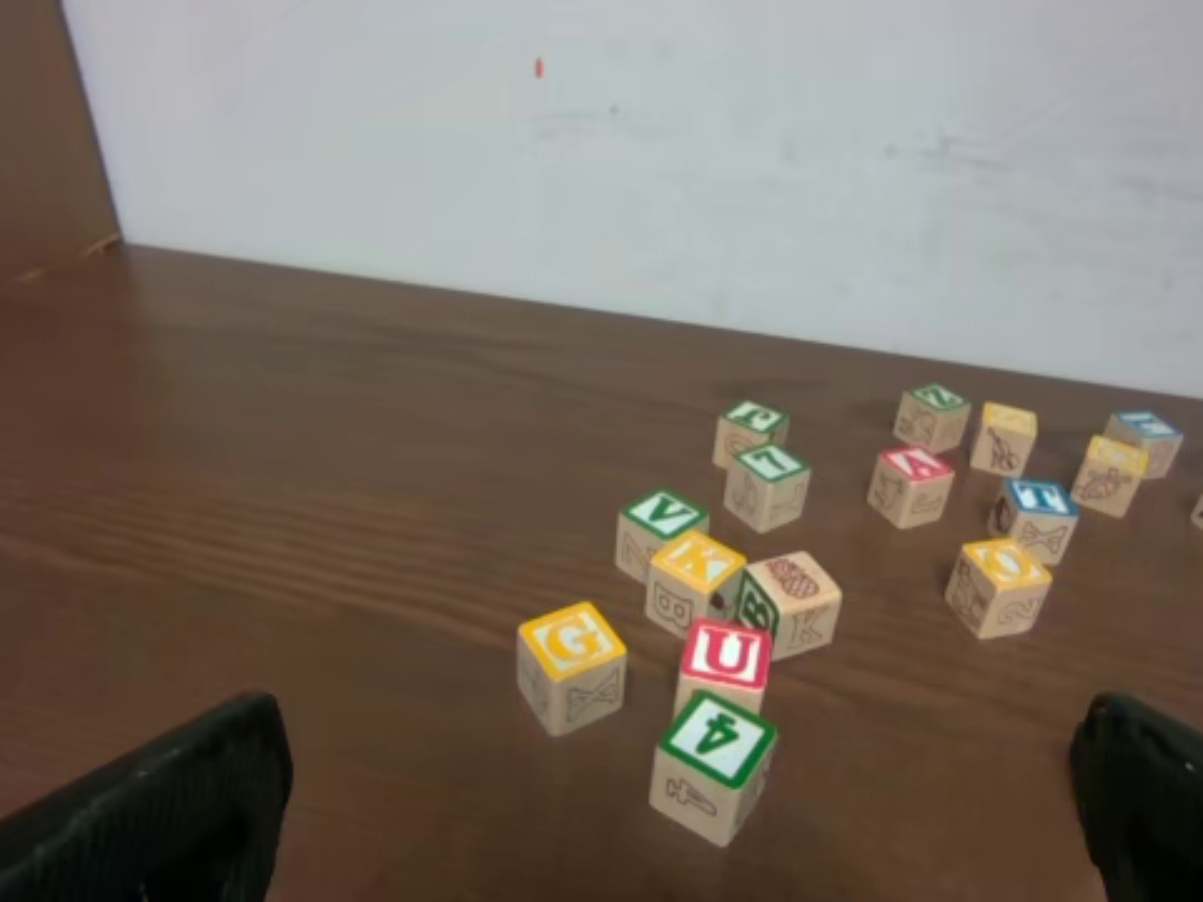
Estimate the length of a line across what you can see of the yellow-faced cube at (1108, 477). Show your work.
Physical size: about 3.8 cm
Opposite edges: (1096, 508), (1122, 443)
Size in the image = sqrt((1122 - 1096)^2 + (508 - 443)^2) = 70 px
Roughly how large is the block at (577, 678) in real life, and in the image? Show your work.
Physical size: about 4.1 cm
Opposite edges: (546, 615), (598, 718)
Size in the image = sqrt((598 - 546)^2 + (718 - 615)^2) = 115 px
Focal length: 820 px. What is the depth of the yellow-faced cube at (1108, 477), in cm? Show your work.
Distance from the camera = focal length * physical size / size in the image = 820 * 3.8 / 70 = 44.5 cm
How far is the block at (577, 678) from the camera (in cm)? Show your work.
Distance from the camera = focal length * physical size / size in the image = 820 * 4.1 / 115 = 29.2 cm
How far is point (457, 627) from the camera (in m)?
0.332
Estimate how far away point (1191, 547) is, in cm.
43.1
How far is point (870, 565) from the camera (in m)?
0.393
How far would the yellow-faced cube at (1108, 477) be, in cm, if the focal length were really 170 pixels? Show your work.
Distance from the camera = focal length * physical size / size in the image = 170 * 3.8 / 70 = 9.2 cm
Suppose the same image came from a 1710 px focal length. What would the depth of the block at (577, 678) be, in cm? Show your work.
Distance from the camera = focal length * physical size / size in the image = 1710 * 4.1 / 115 = 61.0 cm
